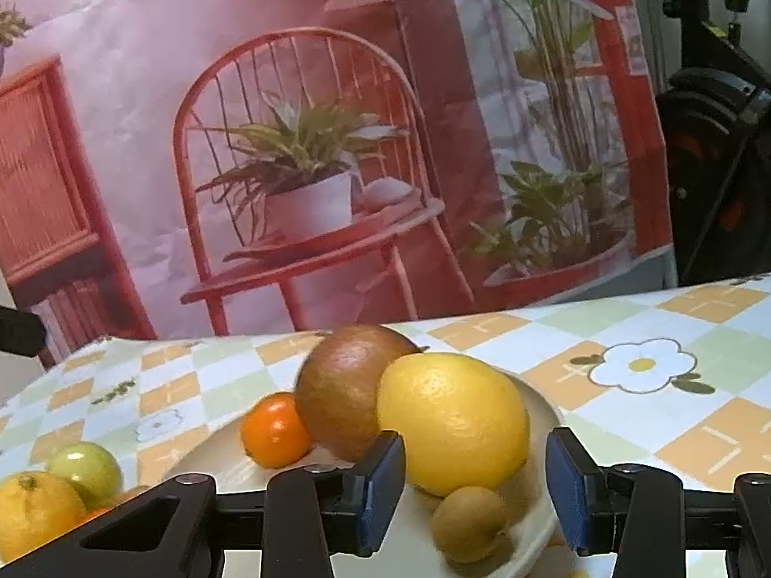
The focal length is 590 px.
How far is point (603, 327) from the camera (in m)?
0.37
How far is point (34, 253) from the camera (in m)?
0.75
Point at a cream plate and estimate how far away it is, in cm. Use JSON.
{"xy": [407, 572], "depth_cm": 20.8}
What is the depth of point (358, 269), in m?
1.01
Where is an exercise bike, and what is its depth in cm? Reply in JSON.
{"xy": [768, 189], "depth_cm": 109.7}
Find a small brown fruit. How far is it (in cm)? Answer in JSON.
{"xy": [337, 384], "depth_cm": 25.8}
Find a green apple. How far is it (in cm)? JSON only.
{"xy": [85, 466], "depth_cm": 26.8}
